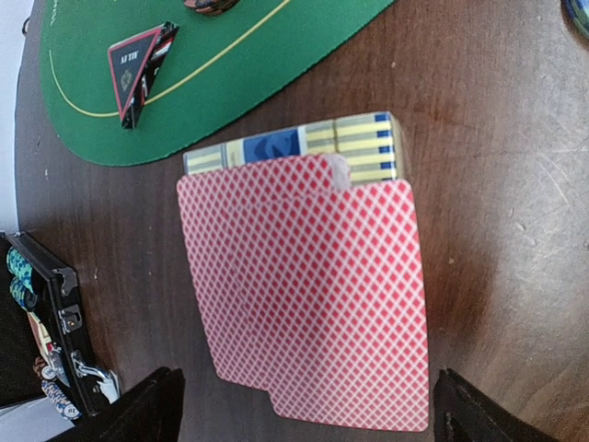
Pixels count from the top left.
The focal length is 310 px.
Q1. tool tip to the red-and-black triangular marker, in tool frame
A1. For the tool tip to get to the red-and-black triangular marker, move it 100 mm to the left, 118 mm up and 109 mm forward.

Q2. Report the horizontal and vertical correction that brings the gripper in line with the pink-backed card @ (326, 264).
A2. Pointing the fingers straight at the pink-backed card @ (326, 264) calls for a shift of 6 mm to the right and 40 mm up.

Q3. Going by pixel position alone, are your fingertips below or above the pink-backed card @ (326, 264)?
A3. The fingertips appear below the pink-backed card @ (326, 264) in the frame.

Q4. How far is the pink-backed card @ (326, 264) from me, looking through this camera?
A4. From the lens, the pink-backed card @ (326, 264) is about 91 mm away.

